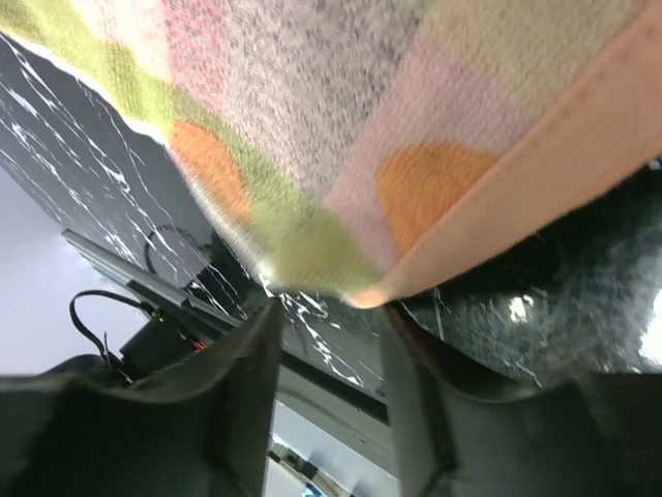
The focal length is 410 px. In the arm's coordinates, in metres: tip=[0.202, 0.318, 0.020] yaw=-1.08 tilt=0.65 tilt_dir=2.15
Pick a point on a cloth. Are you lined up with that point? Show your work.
Cloth: pixel (368, 145)
Where the gripper would land if it went straight down: (349, 283)
Gap right in the picture ~ 0.007 m
Gap up in the picture ~ 0.070 m
Picture right, in the arm's axes = (cos(yaw), sin(yaw)) = (cos(-1.08), sin(-1.08)) = (0.471, -0.882)
Picture up, in the arm's axes = (-sin(yaw), cos(yaw)) = (0.882, 0.471)
Move = gap right * picture right + gap up * picture up = 0.007 * (0.471, -0.882) + 0.070 * (0.882, 0.471) = (0.065, 0.027) m
New position = tip + move = (0.202, 0.318) + (0.065, 0.027) = (0.267, 0.345) m
Length of the move = sqrt(0.065**2 + 0.027**2) = 0.070 m
Lined up (within 0.02 m)? 0.070 >= 0.02, so no
